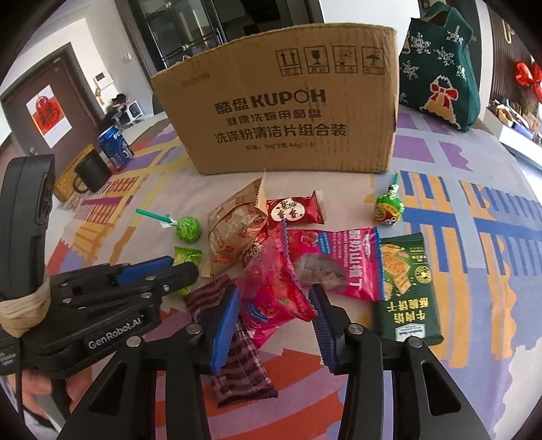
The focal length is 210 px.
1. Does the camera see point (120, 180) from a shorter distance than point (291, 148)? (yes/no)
no
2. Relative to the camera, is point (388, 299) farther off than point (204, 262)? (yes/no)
no
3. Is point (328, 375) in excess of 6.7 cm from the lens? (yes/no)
yes
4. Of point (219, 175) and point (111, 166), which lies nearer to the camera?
point (219, 175)
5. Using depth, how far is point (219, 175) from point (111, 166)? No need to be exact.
~48 cm
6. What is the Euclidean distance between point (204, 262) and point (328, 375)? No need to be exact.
~13 cm
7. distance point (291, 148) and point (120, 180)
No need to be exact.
~39 cm
